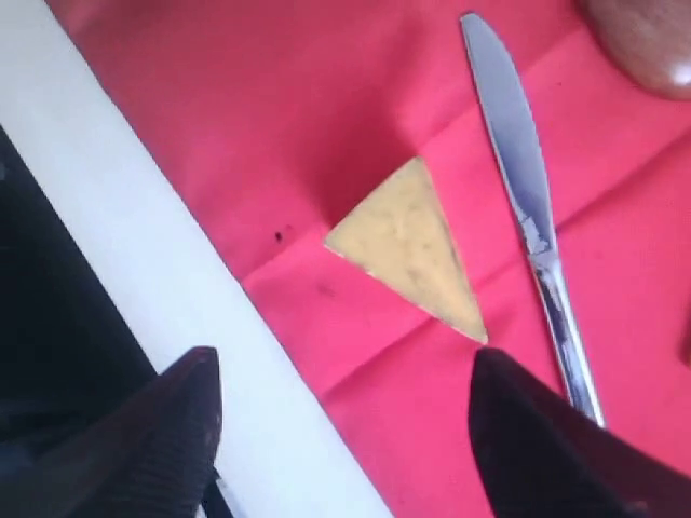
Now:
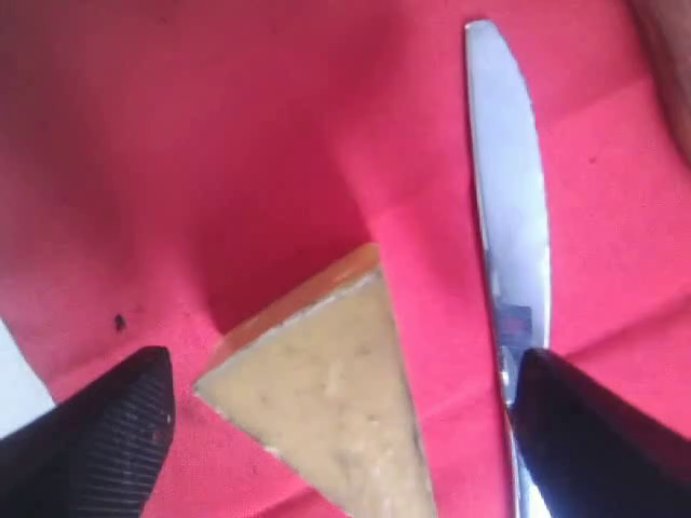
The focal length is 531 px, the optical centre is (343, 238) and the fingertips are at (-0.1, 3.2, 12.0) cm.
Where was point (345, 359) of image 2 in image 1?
[404, 213]
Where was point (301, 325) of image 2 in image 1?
[376, 196]
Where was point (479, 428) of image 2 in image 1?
[513, 277]
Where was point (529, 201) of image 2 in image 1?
[520, 118]
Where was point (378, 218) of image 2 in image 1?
[425, 146]
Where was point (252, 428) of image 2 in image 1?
[358, 261]
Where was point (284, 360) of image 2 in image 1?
[369, 219]
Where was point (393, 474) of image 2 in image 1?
[443, 278]
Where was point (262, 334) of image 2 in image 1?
[356, 206]
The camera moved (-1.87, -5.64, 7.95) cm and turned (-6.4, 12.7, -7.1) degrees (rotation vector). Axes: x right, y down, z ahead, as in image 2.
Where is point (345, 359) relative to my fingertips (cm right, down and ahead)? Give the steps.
In image 1: (404, 213)
Lens distortion: small
Corrected for the turn = (404, 213) rotated by (6.4, -12.7, 7.1) degrees = (292, 153)
Disparity in y = 153 − 359 = -206 px
Pixels from centre = 153 − 238 = -85 px
Depth = (focal length × move down − pixels from centre × move ahead) ÷ disparity = (531 × (-5.64) − (-85) × 7.95) ÷ (-206) = (-2994.84 − (-675.75)) ÷ (-206) = -2319.09 ÷ (-206) = 11.3 cm
Right of the camera = (x − centre x) × depth ÷ focal length = (345 − 343) × 11.3 ÷ 531 = 0.0 cm
Down from the camera = (y − centre y) × depth ÷ focal length = (359 − 238) × 11.3 ÷ 531 = 2.6 cm
Offset = (right, down, depth) − fingertips = (0.0, 2.6, 11.3) − (-0.1, 3.2, 12.0) = (0.1, -0.6, -0.7) cm
Would the fingertips close on that exact spot? yes
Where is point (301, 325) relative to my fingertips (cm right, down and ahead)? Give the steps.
In image 1: (376, 196)
Lens distortion: small
Corrected for the turn = (376, 196) rotated by (6.4, -12.7, 7.1) degrees = (266, 132)
Disparity in y = 132 − 325 = -193 px
Pixels from centre = 132 − 238 = -106 px
Depth = (focal length × move down − pixels from centre × move ahead) ÷ disparity = (531 × (-5.64) − (-106) × 7.95) ÷ (-193) = (-2994.84 − (-842.7)) ÷ (-193) = -2152.14 ÷ (-193) = 11.2 cm
Right of the camera = (x − centre x) × depth ÷ focal length = (301 − 343) × 11.2 ÷ 531 = -0.9 cm
Down from the camera = (y − centre y) × depth ÷ focal length = (325 − 238) × 11.2 ÷ 531 = 1.8 cm
Offset = (right, down, depth) − fingertips = (-0.9, 1.8, 11.2) − (-0.1, 3.2, 12.0) = (-0.8, -1.4, -0.8) cm
Would the fingertips close on that exact spot? maybe
